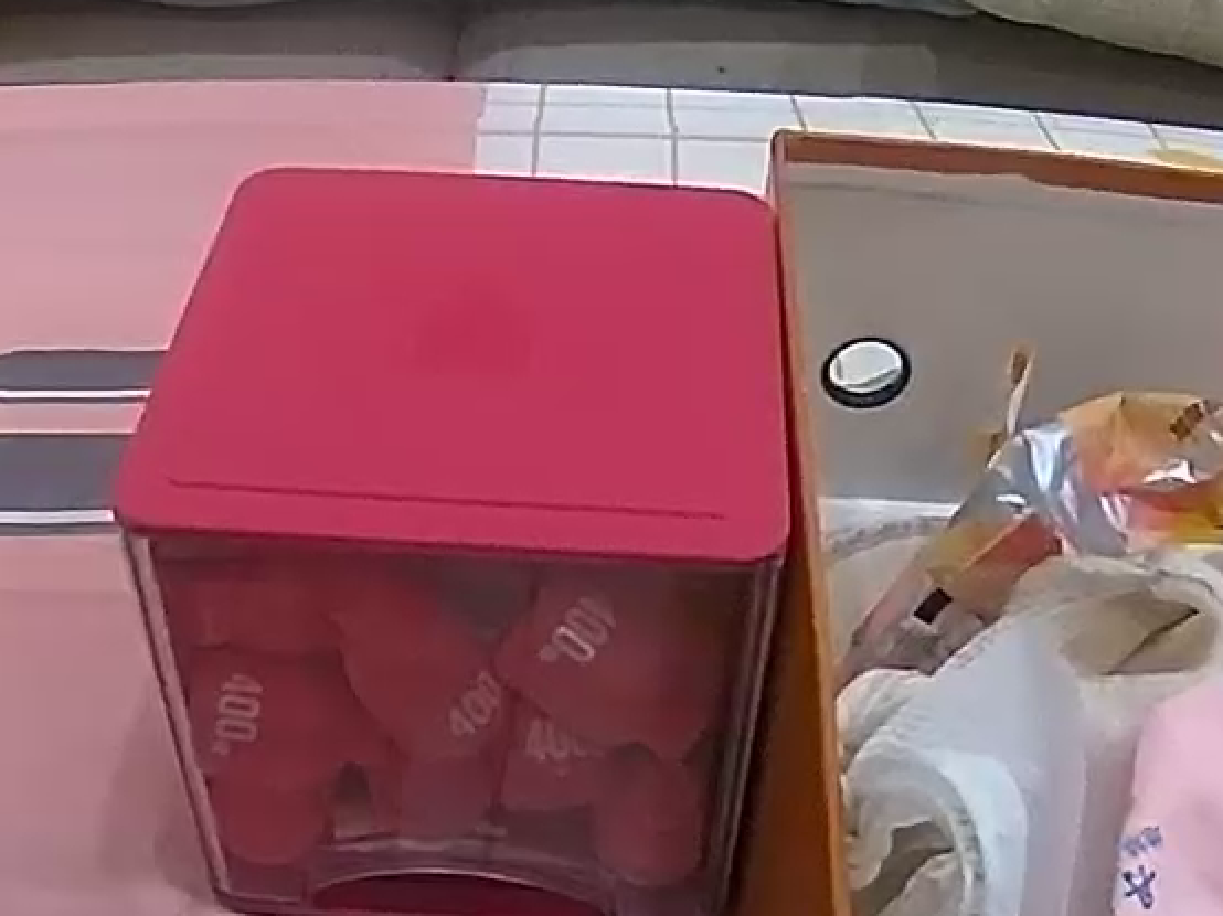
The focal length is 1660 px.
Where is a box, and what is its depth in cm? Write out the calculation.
Location: (455, 482)
Edge pixels: (124, 530), (778, 571)
Size in pixels = sqrt((778 - 124)^2 + (571 - 530)^2) = 655 px
Actual size ≈ 11.2 cm
Distance from the camera = focal length * actual size / size in pixels = 1660 * 11.2 / 655 = 28.4 cm
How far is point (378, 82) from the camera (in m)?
0.61
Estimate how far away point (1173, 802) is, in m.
0.29
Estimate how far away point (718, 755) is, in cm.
31.8
